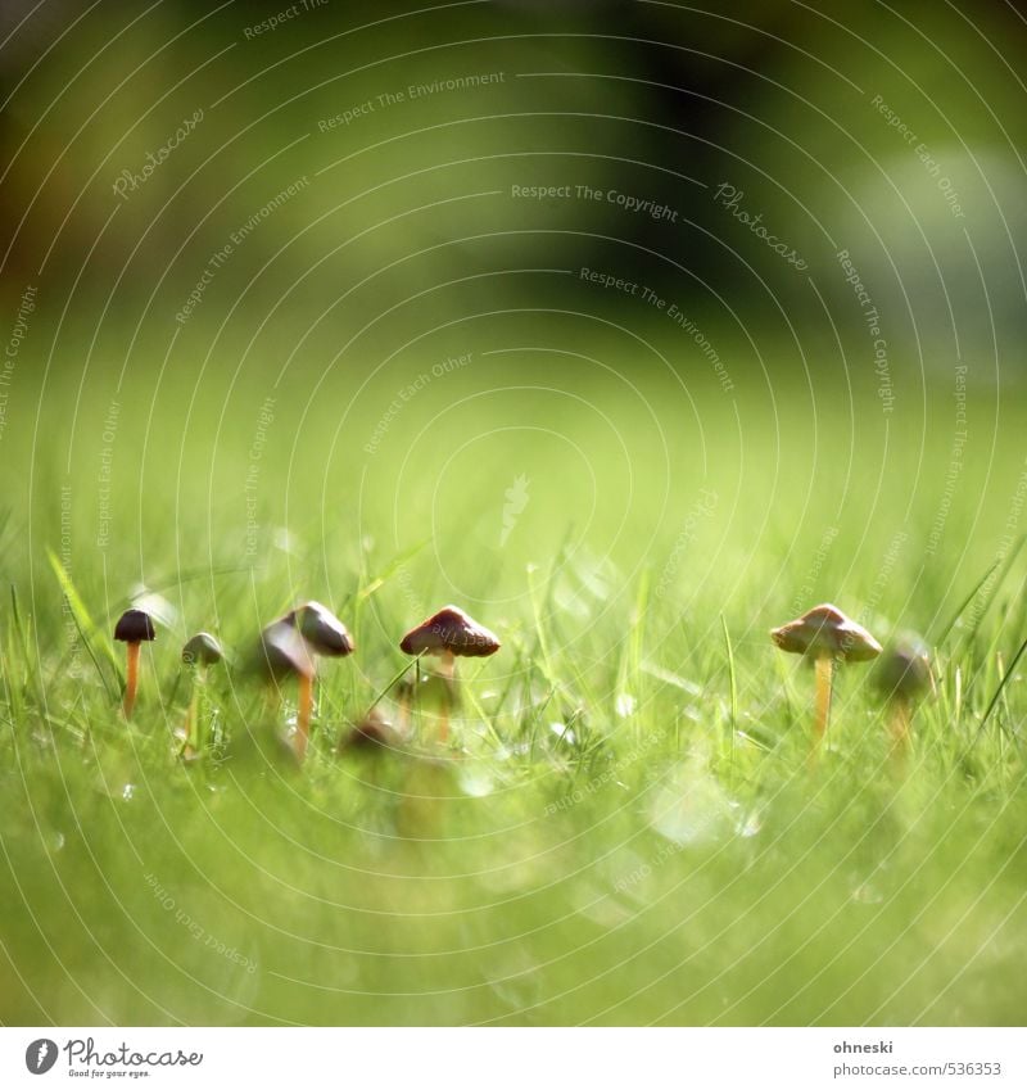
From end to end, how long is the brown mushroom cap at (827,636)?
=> 2.2 centimeters.
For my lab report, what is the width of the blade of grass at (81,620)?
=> 0.4 centimeters.
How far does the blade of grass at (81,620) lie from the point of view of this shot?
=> 37.4 centimeters.
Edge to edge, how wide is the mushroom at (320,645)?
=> 1.5 centimeters.
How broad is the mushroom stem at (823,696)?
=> 0.3 centimeters.
